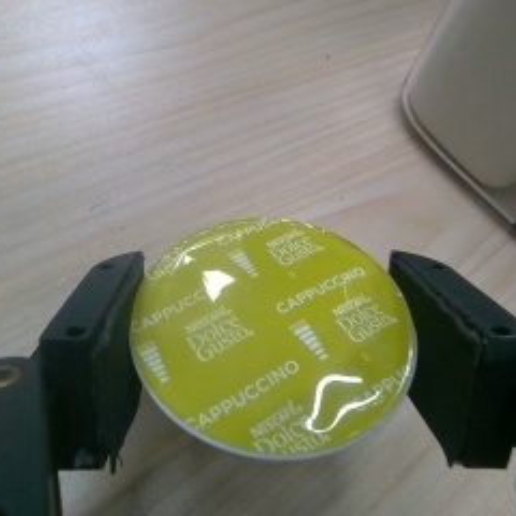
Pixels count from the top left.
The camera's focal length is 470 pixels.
Input: teleop here, will the yellow Dolce Gusto cappuccino capsule at <274, 330> fit between the pads at 8.9 cm open?
a: No
b: Yes
Output: b
Input: Distance of the yellow Dolce Gusto cappuccino capsule at <274, 330> from the lens?
a: 7.4 cm
b: 15.9 cm
Output: a
